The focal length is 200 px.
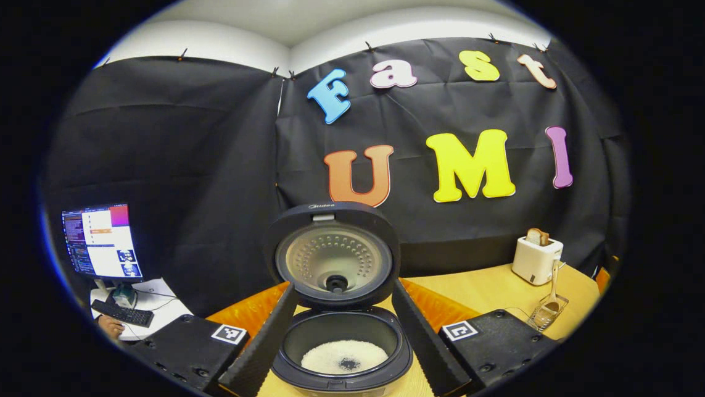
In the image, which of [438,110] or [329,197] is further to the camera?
[329,197]

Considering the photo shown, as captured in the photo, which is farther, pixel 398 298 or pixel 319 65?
pixel 319 65

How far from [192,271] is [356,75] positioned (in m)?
1.315

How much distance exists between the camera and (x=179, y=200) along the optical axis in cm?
56.1

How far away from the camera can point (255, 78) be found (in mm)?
812

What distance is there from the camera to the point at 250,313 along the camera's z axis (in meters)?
0.085

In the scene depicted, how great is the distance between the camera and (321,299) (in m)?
0.320

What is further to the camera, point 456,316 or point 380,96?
point 380,96

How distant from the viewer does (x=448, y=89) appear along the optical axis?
2.027 ft

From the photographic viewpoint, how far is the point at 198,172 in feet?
2.075

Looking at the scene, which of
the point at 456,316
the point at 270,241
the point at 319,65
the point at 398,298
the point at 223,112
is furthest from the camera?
the point at 319,65

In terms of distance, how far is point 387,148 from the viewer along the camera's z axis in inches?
30.51

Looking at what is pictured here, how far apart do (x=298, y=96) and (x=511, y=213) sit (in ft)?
4.097

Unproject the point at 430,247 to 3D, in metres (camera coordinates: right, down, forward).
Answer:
(0.304, 0.215, 0.693)

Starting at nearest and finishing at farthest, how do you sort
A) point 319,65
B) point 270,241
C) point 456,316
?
1. point 456,316
2. point 270,241
3. point 319,65

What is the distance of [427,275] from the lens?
71.5cm

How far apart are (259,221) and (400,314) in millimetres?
909

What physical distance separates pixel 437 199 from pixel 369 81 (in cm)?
69.2

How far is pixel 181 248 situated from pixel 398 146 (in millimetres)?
1032

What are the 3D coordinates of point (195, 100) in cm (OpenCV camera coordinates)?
(-69.2, -50.2, 55.2)

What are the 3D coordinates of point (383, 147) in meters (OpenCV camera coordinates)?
(0.129, -0.242, 0.784)

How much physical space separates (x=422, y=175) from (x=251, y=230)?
0.807 meters

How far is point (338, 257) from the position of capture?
1.044ft
